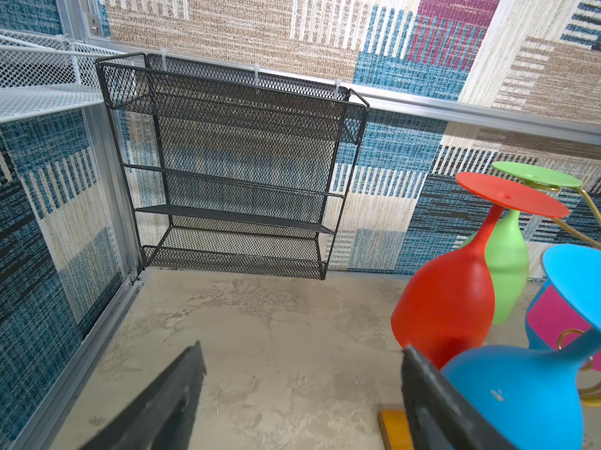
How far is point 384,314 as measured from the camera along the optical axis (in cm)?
53.9

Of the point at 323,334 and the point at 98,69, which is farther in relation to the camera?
the point at 323,334

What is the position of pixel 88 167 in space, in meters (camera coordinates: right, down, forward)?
(-0.366, -0.093, 0.437)

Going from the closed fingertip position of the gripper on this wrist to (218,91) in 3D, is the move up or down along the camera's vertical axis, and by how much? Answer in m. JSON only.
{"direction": "up", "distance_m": 0.254}

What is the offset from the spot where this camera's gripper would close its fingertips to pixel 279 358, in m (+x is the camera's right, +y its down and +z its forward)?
(-0.035, 0.161, 0.335)

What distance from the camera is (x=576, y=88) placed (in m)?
0.485

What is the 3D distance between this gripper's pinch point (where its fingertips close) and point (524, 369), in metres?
0.159

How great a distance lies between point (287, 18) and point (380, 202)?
383 mm

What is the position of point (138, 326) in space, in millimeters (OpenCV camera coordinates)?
(-279, 164, 441)

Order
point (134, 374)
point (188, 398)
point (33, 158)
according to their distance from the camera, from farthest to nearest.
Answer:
1. point (134, 374)
2. point (33, 158)
3. point (188, 398)

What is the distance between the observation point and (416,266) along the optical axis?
687mm

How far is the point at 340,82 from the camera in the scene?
406 millimetres

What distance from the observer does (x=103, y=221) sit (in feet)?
1.608

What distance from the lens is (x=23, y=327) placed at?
0.341 m

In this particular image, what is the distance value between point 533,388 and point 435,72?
474 mm

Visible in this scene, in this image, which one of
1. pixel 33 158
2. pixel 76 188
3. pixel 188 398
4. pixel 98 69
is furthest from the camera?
pixel 76 188

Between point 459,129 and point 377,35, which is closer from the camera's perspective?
point 377,35

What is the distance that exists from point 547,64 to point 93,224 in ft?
2.896

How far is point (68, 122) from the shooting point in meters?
0.387

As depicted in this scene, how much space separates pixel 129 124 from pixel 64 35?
13.5cm

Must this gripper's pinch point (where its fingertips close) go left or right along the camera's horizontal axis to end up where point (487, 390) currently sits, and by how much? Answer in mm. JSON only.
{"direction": "right", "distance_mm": 121}

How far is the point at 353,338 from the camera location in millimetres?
480

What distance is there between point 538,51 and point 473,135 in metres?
0.156

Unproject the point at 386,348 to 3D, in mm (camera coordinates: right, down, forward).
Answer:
(159, 214, 472)

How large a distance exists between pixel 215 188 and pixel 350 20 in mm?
368

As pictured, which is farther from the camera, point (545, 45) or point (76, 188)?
point (545, 45)

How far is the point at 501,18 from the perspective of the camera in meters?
0.414
